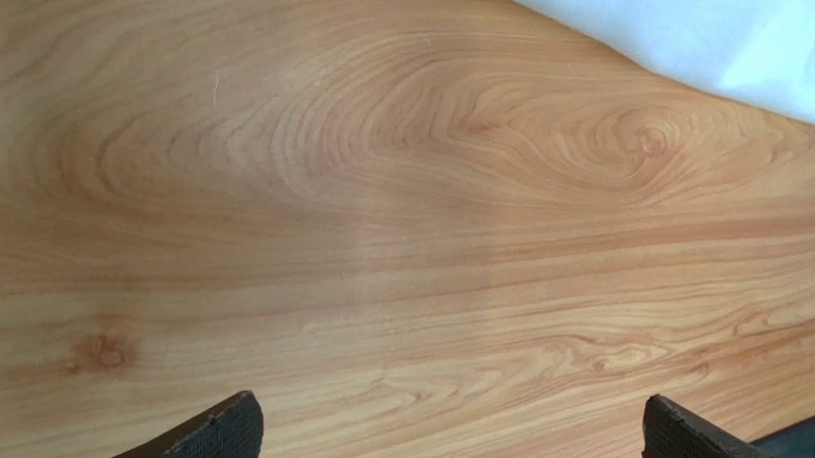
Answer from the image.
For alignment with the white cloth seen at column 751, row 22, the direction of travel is right.
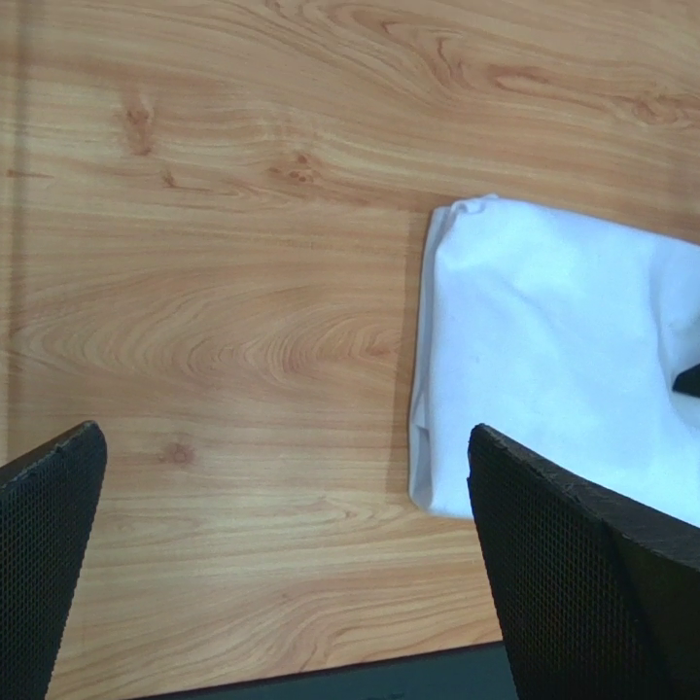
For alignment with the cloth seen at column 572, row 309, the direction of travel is right.
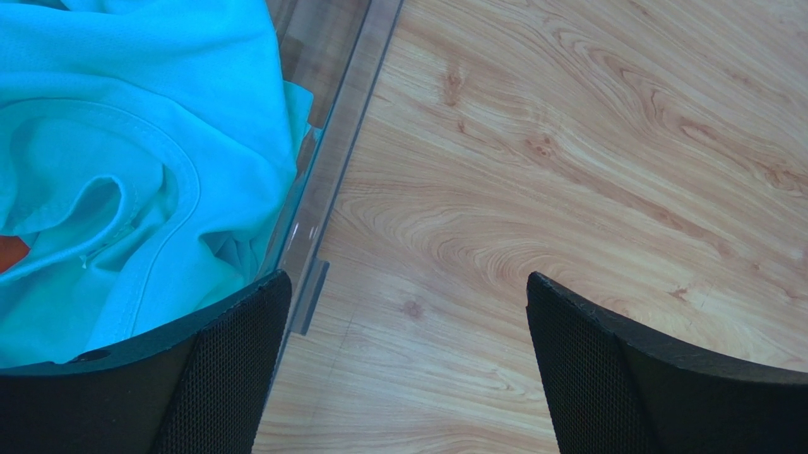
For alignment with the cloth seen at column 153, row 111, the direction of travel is left.
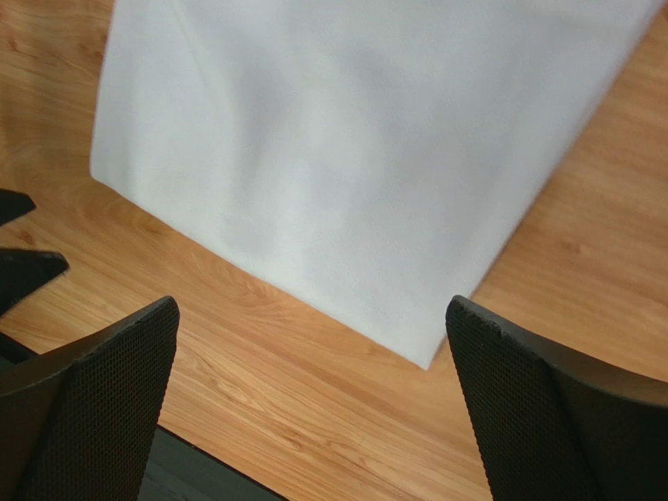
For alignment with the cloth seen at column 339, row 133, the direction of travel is right.
